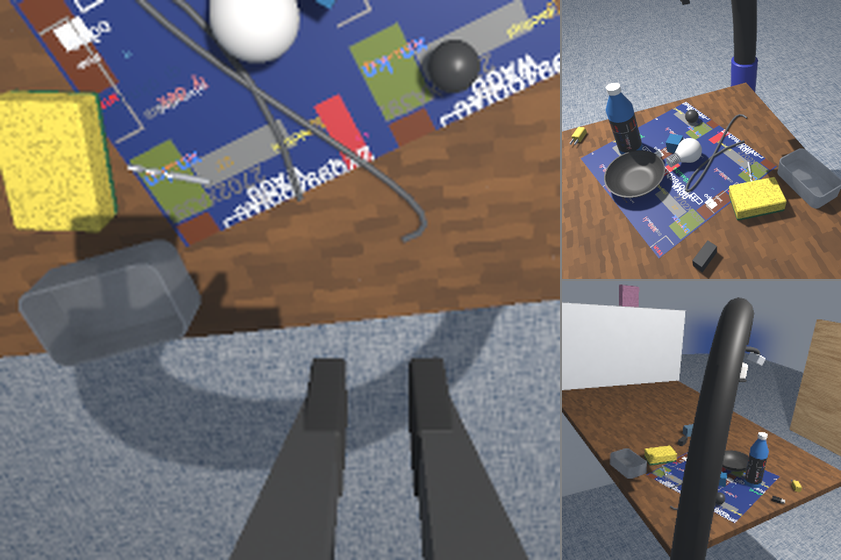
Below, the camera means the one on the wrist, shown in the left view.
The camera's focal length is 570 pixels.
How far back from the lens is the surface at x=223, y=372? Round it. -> about 59 inches
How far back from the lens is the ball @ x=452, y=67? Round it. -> about 14 inches
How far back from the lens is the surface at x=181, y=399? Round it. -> about 62 inches
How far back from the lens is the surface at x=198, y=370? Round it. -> about 60 inches
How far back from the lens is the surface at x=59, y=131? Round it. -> about 17 inches
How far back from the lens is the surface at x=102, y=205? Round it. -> about 18 inches
